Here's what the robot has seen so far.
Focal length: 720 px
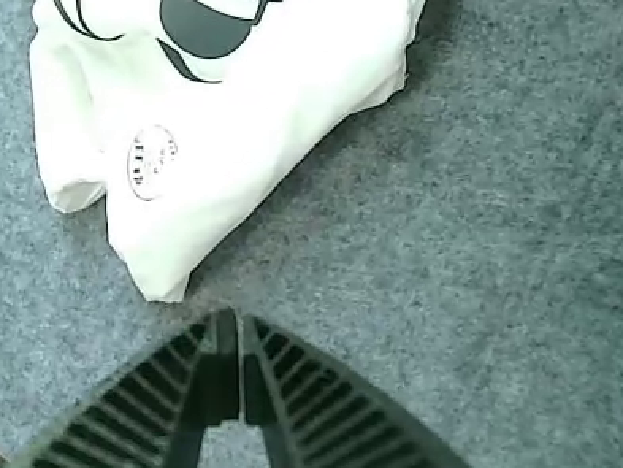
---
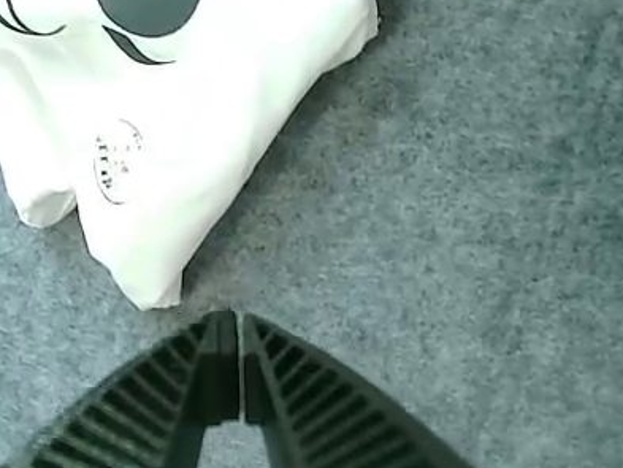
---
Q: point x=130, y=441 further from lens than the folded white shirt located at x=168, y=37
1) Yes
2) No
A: 2
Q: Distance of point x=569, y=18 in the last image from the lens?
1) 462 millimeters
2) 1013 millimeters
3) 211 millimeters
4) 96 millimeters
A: 3
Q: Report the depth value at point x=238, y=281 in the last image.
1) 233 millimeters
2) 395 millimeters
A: 1
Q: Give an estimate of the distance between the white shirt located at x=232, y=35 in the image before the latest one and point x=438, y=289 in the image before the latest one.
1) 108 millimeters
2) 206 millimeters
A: 1
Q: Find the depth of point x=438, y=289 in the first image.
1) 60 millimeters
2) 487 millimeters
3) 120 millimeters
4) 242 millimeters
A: 4
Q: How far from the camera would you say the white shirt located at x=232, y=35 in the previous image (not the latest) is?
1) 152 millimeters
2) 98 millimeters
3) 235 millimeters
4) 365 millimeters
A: 3
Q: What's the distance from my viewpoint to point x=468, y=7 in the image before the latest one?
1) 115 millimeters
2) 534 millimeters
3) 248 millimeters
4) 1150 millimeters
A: 3
